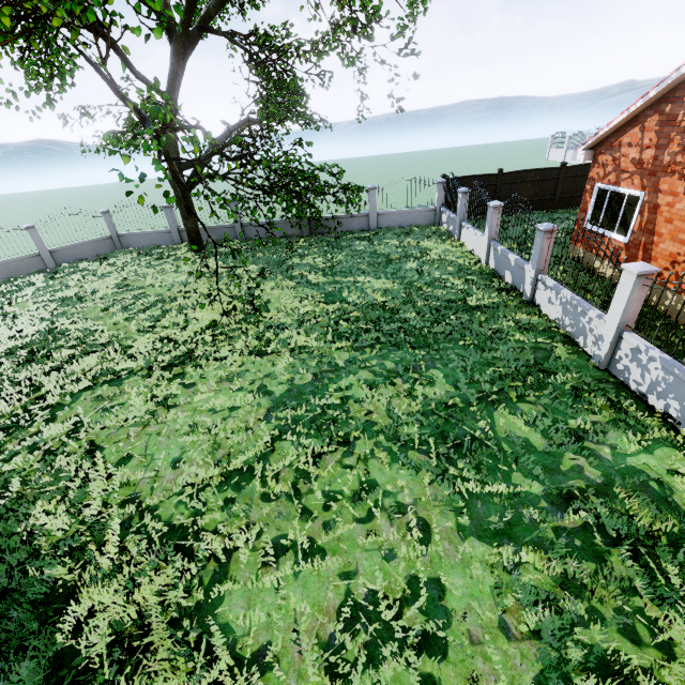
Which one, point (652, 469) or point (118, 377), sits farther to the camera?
point (118, 377)

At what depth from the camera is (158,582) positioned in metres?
4.69

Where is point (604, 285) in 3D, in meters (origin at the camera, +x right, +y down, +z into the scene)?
(8.20, -1.79, 10.73)

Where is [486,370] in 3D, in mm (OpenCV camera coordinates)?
(3359, 662, 7992)

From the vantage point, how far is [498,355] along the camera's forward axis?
8.41m

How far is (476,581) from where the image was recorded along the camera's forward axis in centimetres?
452

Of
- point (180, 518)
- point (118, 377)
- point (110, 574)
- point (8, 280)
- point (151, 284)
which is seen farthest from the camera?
point (8, 280)

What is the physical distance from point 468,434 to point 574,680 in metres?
3.38

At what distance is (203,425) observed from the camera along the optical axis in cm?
731

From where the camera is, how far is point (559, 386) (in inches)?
289

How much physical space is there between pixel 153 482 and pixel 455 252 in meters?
13.5

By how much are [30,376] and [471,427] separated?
11.6 metres

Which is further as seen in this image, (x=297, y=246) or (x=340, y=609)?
(x=297, y=246)

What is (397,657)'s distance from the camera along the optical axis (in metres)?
3.81

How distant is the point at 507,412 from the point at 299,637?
16.7ft

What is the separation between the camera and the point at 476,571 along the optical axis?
4461mm

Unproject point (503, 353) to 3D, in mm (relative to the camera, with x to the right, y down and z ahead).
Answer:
(3998, 279, 8500)

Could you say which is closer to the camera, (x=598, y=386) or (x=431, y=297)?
(x=598, y=386)

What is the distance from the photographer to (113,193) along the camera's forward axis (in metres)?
52.3

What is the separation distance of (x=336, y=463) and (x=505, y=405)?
3.68 meters

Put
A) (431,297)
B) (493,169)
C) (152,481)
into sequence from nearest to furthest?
(152,481)
(431,297)
(493,169)

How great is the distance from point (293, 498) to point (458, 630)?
9.27ft

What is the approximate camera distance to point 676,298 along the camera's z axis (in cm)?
880
